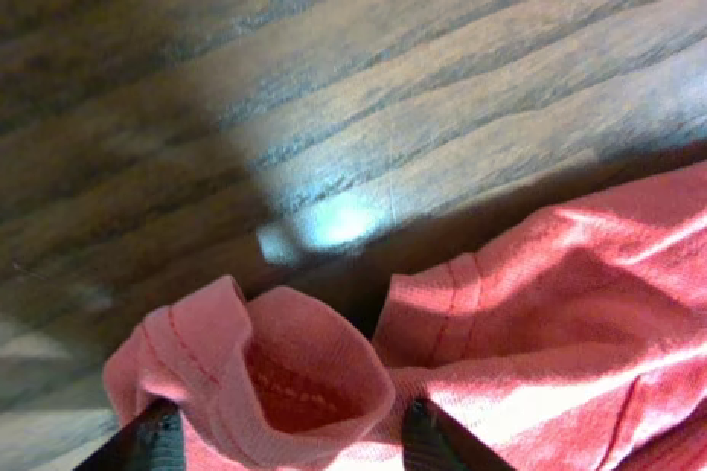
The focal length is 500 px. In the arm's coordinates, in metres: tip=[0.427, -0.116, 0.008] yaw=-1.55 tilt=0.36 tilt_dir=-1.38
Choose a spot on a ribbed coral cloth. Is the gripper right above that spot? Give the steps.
Ribbed coral cloth: pixel (585, 336)
Going straight down, the gripper lands at: (291, 425)
Error right in the picture ≈ 0.072 m
Error up in the picture ≈ 0.006 m
Picture right, in the arm's axes = (cos(yaw), sin(yaw)) = (cos(-1.55), sin(-1.55)) = (0.021, -1.000)
Picture up, in the arm's axes = (-sin(yaw), cos(yaw)) = (1.000, 0.021)
Move = error right × picture right + error up × picture up = 0.072 × (0.021, -1.000) + 0.006 × (1.000, 0.021) = (0.008, -0.072) m
Target = tip + move = (0.427, -0.116) + (0.008, -0.072) = (0.435, -0.188) m
Length of the move = √(0.008² + (-0.072)²) = 0.072 m
Lined up (within 0.02 m)? 0.072 ≥ 0.02, so no
